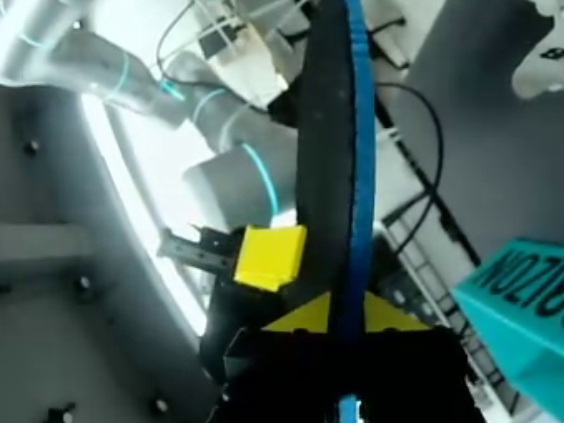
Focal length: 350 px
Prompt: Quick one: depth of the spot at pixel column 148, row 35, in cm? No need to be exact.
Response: 337

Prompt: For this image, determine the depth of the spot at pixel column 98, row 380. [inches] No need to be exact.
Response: 92

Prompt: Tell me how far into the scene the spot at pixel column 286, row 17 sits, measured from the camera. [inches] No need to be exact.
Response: 112

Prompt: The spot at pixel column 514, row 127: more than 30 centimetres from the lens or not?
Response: Yep

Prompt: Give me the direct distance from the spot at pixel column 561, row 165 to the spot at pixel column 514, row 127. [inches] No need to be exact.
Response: 3

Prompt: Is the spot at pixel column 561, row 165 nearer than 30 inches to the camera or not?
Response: Yep

